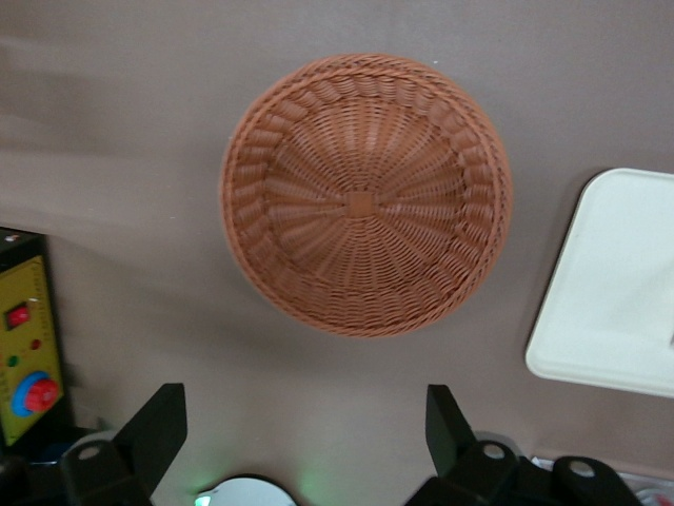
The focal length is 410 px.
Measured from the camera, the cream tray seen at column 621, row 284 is 47.0 centimetres away.
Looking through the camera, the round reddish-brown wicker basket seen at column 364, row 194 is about 44.5 centimetres away.
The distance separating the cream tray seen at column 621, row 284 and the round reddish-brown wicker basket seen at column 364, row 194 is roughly 31.6 centimetres.
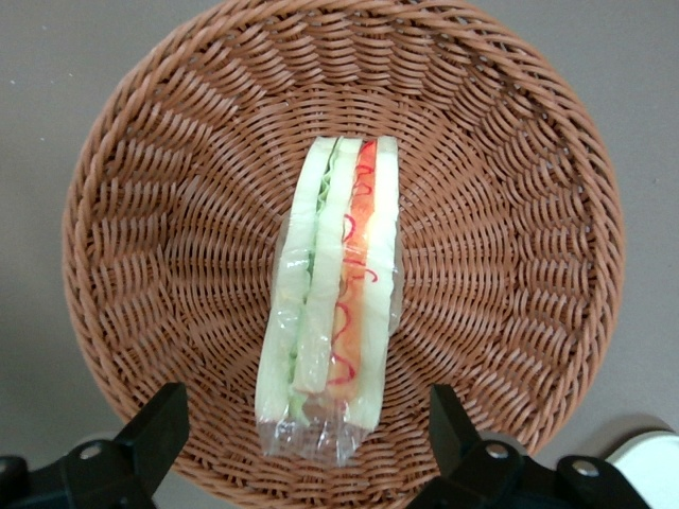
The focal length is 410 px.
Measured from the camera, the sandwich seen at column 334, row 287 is 16.9 centimetres away.
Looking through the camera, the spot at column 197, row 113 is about 22.8 centimetres away.
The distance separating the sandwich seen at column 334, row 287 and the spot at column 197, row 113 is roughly 13.4 centimetres.
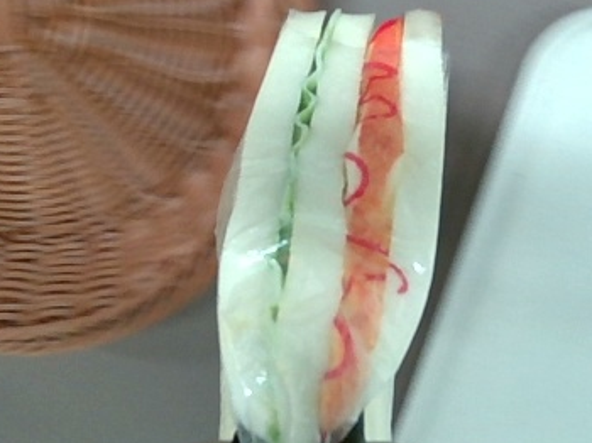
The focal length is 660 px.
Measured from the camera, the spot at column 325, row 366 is 12.9 centimetres away.
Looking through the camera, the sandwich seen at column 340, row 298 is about 13.4 centimetres away.
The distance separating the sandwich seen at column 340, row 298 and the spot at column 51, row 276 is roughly 22.7 centimetres.
